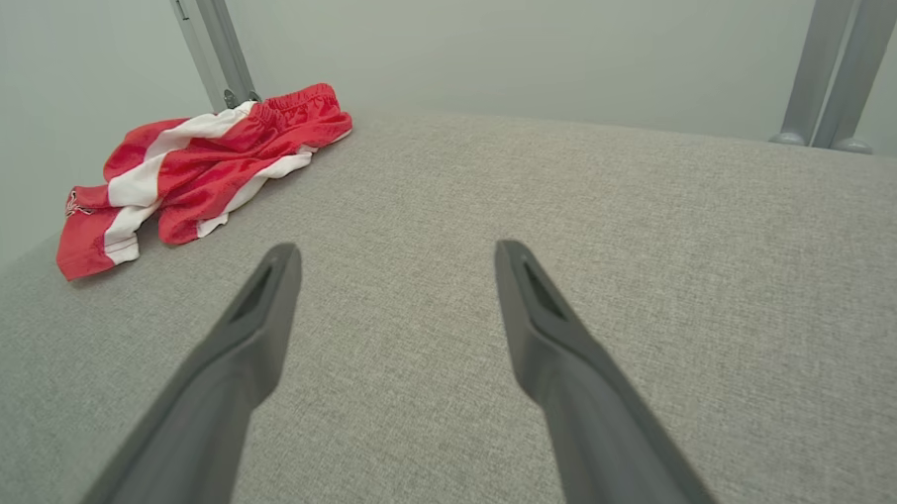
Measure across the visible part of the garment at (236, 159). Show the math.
Actual size ~ 26.2 cm
Opposite edges: (66, 217), (351, 121)
Size in pixels = sqrt((351 - 66)**2 + (217 - 121)**2) = 301 px
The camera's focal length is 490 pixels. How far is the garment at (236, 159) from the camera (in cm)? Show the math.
Distance from the camera = focal length * actual size / size in pixels = 490 * 26.2 / 301 = 42.7 cm
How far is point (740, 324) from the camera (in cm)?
22.2
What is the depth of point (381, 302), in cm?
28.2
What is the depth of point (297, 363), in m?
0.26
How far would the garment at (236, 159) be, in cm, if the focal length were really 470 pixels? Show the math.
Distance from the camera = focal length * actual size / size in pixels = 470 * 26.2 / 301 = 40.9 cm
